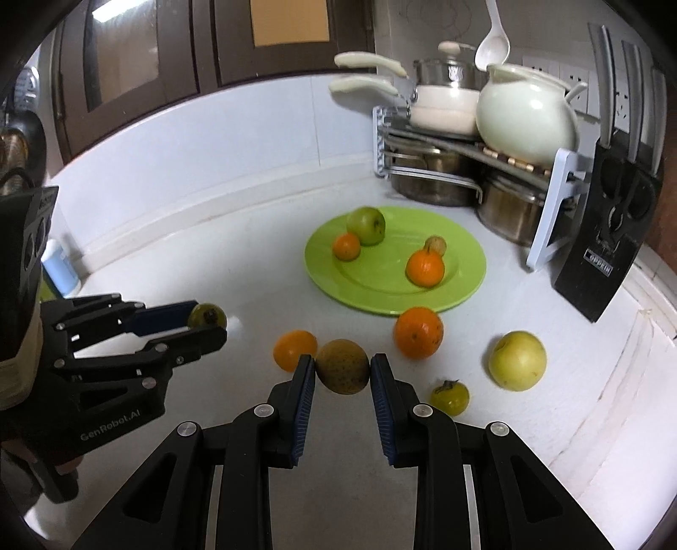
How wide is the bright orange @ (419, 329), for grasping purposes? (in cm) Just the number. 4.1
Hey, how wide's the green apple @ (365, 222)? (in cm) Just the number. 4.9
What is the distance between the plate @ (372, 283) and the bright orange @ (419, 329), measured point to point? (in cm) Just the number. 9.9
